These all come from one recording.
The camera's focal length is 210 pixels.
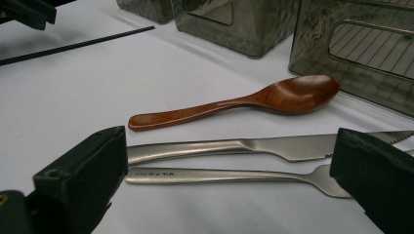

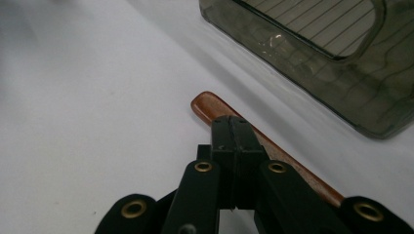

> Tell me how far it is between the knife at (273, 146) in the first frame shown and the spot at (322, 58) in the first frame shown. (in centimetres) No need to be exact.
9
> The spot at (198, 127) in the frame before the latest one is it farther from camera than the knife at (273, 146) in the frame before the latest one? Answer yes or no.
yes
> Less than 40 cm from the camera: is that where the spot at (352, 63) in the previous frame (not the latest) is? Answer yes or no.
yes
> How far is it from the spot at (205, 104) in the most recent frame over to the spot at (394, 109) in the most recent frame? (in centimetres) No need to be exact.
8
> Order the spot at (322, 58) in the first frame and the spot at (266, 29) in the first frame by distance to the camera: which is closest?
spot at (322, 58) in the first frame
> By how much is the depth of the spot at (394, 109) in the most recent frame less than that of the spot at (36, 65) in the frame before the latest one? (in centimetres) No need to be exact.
21
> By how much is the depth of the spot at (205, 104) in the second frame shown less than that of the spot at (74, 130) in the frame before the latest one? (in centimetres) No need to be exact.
9
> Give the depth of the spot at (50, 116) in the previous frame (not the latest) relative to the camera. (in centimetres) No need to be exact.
22
